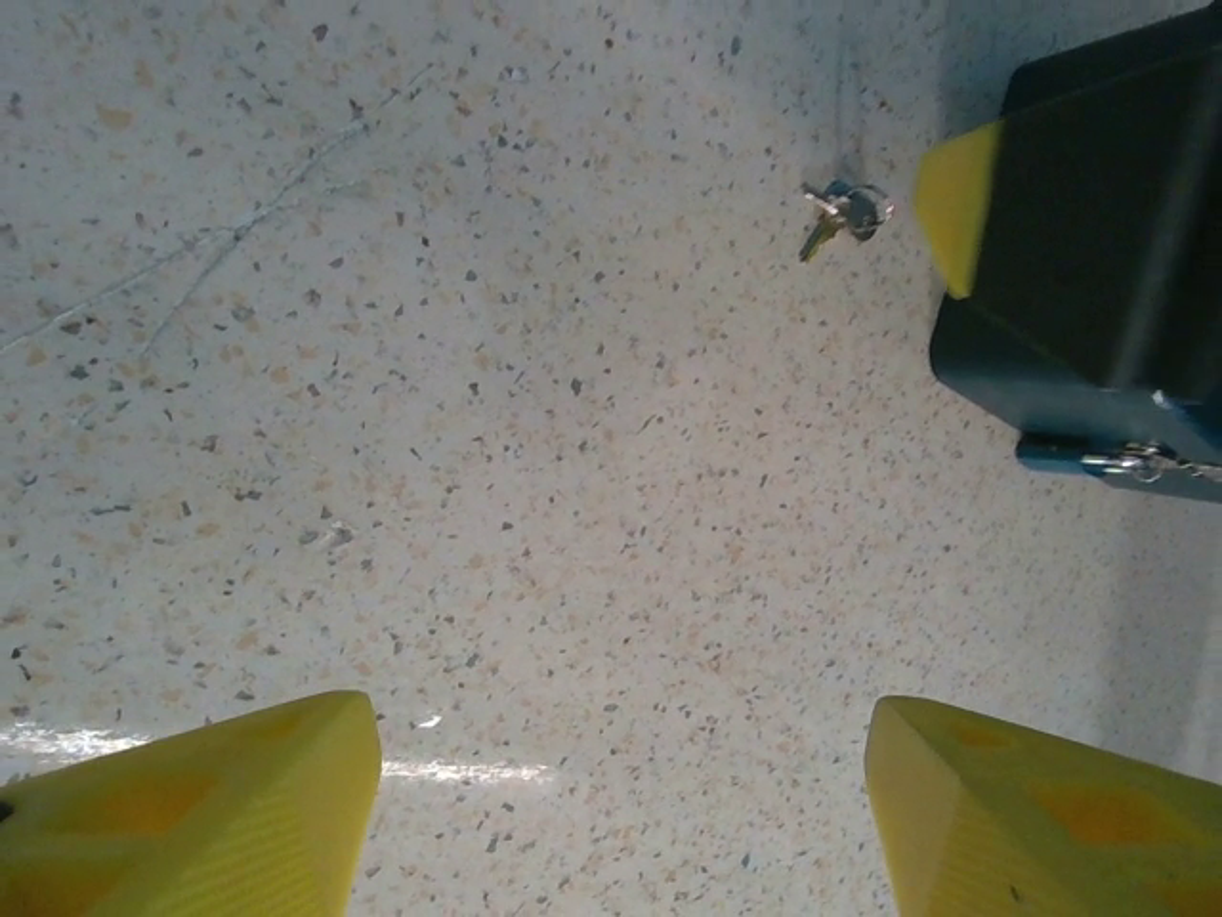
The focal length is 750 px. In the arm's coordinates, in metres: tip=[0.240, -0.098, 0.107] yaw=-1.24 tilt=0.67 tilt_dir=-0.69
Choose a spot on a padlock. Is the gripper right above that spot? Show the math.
Padlock: at (1135, 461)
Where the gripper would land: (392, 553)
Offset right in the image ~ 0.263 m
Offset up in the image ~ 0.006 m
Image right, in the arm's axes = (cos(yaw), sin(yaw)) = (cos(-1.24), sin(-1.24)) = (0.325, -0.946)
Image up, in the arm's axes = (-sin(yaw), cos(yaw)) = (0.946, 0.325)
Move = offset right * image right + offset up * image up = 0.263 * (0.325, -0.946) + 0.006 * (0.946, 0.325) = (0.091, -0.247) m
New position = tip + move = (0.240, -0.098) + (0.091, -0.247) = (0.331, -0.345) m
Distance to move = sqrt(0.091**2 + (-0.247)**2) = 0.263 m
Lined up (within 0.02 m)? 0.263 >= 0.02, so no
